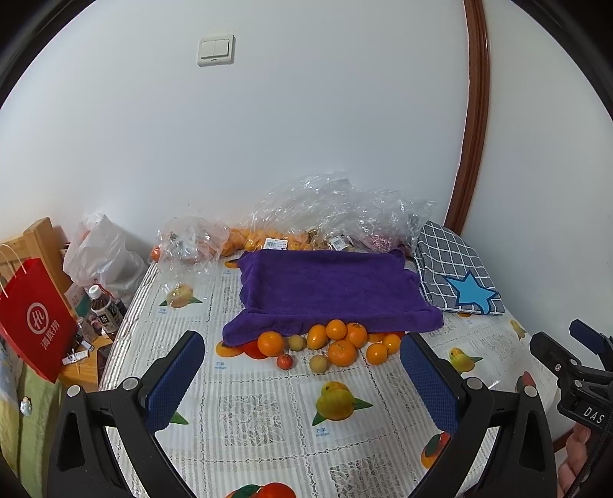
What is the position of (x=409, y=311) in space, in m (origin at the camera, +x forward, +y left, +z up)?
(0.388, -0.190, -0.085)

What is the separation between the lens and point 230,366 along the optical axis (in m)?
0.313

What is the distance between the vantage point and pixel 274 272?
50.5 centimetres

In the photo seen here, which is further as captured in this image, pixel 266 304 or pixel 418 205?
pixel 418 205

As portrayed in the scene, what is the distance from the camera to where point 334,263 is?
21.61 inches

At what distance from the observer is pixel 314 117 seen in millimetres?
520

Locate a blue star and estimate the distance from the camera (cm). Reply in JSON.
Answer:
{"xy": [455, 282], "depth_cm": 49.9}

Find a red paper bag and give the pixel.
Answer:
[35, 337]

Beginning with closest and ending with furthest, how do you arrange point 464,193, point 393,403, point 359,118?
point 393,403 → point 359,118 → point 464,193

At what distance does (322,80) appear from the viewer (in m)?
0.464

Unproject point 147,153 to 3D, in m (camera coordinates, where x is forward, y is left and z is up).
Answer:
(0.475, 0.415, 0.295)

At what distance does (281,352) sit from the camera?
0.336 metres

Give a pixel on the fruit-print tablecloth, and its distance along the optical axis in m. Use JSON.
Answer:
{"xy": [249, 413], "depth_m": 0.254}

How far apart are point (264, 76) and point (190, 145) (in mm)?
256

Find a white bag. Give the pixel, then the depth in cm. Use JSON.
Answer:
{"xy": [104, 253], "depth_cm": 43.2}

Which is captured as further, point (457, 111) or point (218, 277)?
point (457, 111)

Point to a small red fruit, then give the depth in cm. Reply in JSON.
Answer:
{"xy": [285, 360], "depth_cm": 31.6}

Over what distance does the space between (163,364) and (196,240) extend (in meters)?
0.463

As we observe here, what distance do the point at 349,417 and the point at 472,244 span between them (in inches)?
29.34

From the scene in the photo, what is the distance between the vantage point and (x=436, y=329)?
393 millimetres

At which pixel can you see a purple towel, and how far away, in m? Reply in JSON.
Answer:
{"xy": [325, 287], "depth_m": 0.485}

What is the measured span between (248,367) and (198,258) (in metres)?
0.283

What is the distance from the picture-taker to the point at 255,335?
0.361 m
